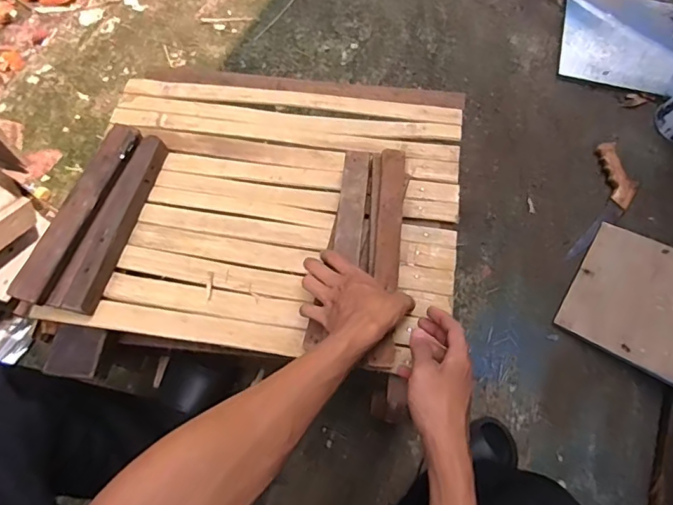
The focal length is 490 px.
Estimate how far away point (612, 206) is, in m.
1.04
